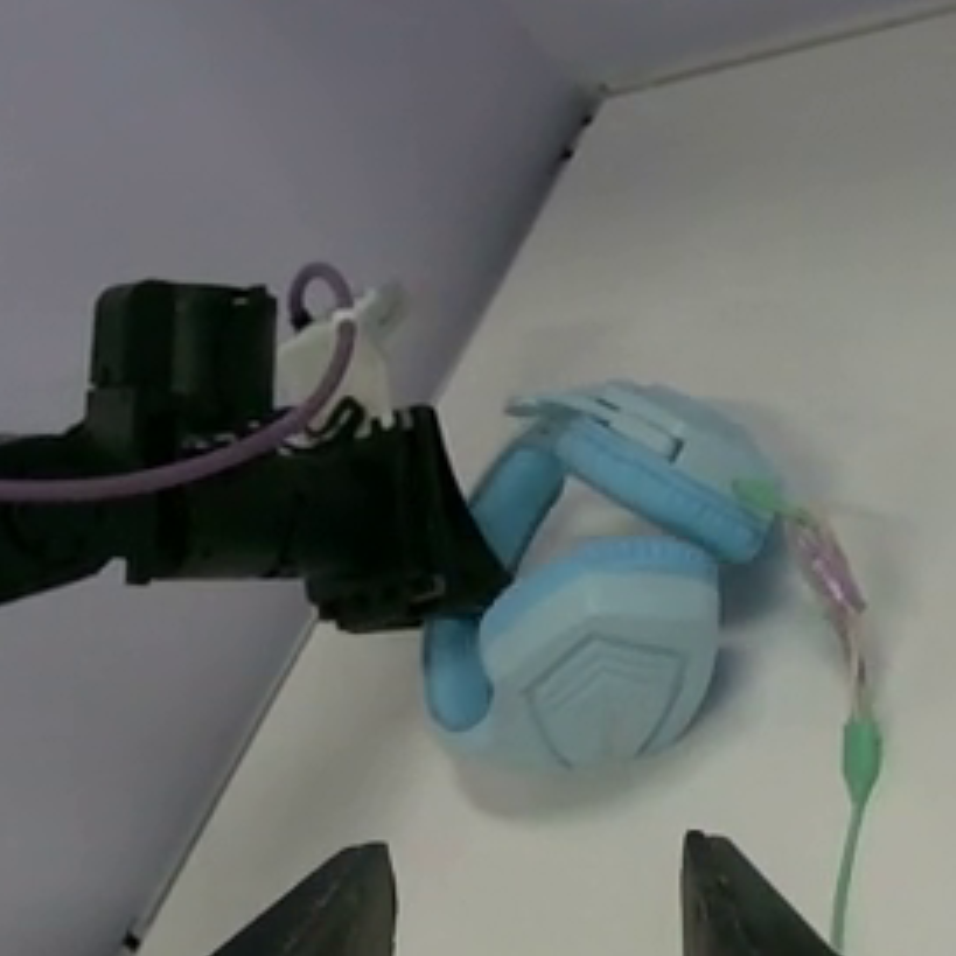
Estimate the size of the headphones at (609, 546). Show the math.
Actual size: about 17.1 cm
Edges: (522, 765), (671, 391)
Size in the image = sqrt((671 - 522)^2 + (765 - 391)^2) = 403 px
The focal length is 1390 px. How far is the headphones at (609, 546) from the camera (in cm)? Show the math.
Distance = focal length * actual size / size in the image = 1390 * 17.1 / 403 = 59.0 cm
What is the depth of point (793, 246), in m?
0.708
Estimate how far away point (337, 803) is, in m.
0.747
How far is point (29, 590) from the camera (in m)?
0.504
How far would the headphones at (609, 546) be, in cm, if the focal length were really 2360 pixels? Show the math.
Distance = focal length * actual size / size in the image = 2360 * 17.1 / 403 = 100.1 cm
